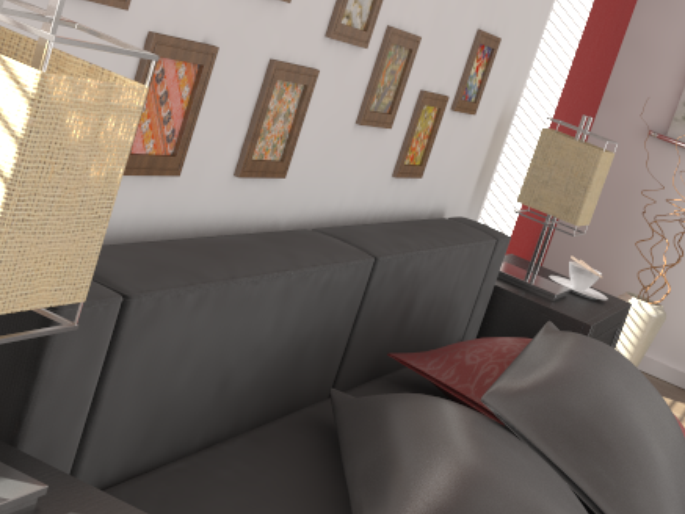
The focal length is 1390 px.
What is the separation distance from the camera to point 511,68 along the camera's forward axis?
3.70 m

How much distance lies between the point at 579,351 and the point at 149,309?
988 millimetres

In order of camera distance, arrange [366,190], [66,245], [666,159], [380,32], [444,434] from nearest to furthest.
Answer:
[66,245] < [444,434] < [380,32] < [366,190] < [666,159]

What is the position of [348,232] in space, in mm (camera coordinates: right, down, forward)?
(13, -45, 2650)

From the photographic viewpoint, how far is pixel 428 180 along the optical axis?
3.36 m

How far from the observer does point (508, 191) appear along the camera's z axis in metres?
4.94

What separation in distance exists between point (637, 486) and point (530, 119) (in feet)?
9.33

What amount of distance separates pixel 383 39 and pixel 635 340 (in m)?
2.71

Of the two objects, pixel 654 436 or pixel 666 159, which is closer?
pixel 654 436

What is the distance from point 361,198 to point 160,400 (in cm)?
115

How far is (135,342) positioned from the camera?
1.73m

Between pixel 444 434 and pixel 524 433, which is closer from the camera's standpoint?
pixel 444 434

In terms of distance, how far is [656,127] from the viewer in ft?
18.2

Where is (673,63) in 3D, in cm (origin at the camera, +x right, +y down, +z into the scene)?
(131, -76, 549)

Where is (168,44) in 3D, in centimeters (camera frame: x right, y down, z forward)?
(-23, -29, 193)

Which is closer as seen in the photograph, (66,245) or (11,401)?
(66,245)

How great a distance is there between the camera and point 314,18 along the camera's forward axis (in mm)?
2372

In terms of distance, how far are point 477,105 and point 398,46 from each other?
2.32 ft

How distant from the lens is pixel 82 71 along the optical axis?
4.33ft

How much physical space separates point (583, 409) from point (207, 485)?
666 millimetres

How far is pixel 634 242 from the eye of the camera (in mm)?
5584

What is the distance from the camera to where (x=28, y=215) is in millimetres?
1182

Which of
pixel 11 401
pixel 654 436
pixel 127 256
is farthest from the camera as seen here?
pixel 654 436
